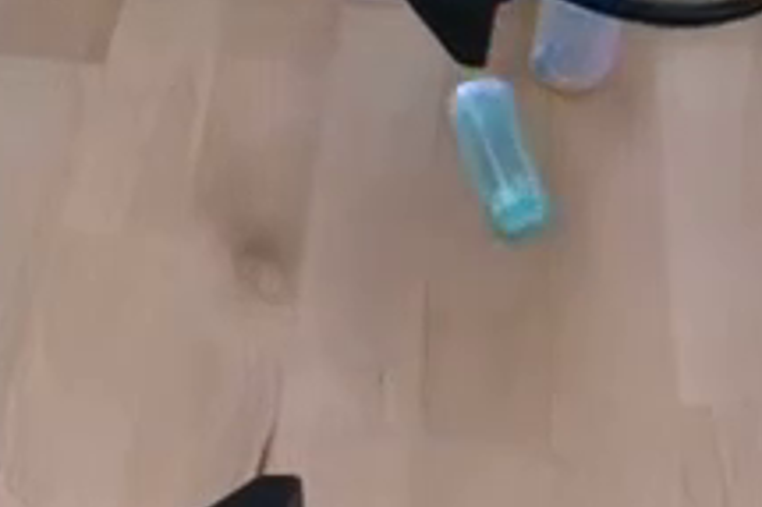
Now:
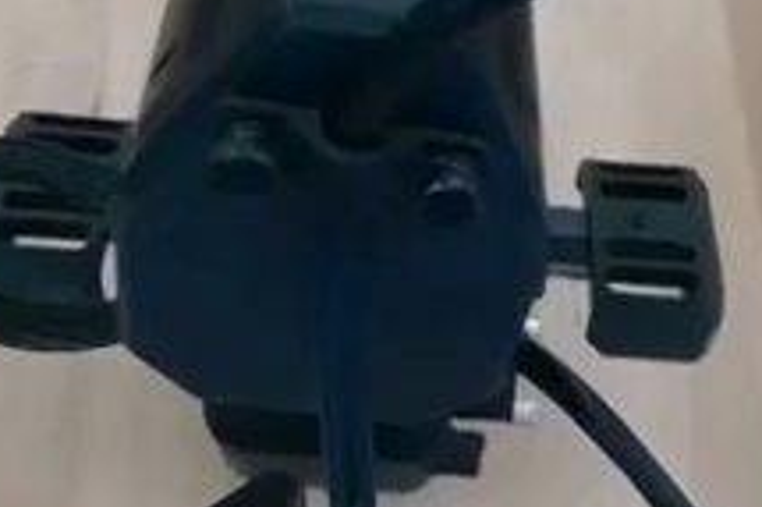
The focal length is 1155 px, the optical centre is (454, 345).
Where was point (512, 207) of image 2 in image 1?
moved
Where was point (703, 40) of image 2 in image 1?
out of view
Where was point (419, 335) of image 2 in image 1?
moved
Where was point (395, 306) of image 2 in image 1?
moved
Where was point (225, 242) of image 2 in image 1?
moved
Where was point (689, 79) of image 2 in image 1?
out of view
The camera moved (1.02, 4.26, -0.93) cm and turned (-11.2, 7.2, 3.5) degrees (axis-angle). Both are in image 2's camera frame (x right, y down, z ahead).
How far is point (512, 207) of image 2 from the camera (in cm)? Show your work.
Match in image 1: it moved, so can't triangulate
Depth by eye: about 15.6 cm
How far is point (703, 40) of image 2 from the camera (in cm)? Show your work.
Match in image 1: out of view, so can't triangulate
Depth by eye: about 45.2 cm
